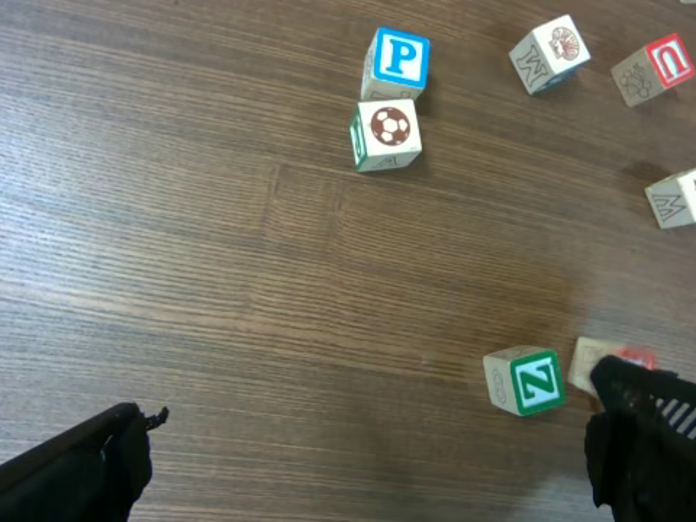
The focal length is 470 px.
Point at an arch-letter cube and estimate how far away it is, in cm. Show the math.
Location: (396, 65)
Edge pixels: (393, 97), (399, 31)
Apparent size = √((399 - 393)² + (97 - 31)²) = 66 px
True size ≈ 3.5 cm
Depth = focal length × true size / apparent size = 470 × 3.5 / 66 = 24.9 cm
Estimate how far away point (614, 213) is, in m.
0.31
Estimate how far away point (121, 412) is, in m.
0.09
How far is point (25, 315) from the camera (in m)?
0.22
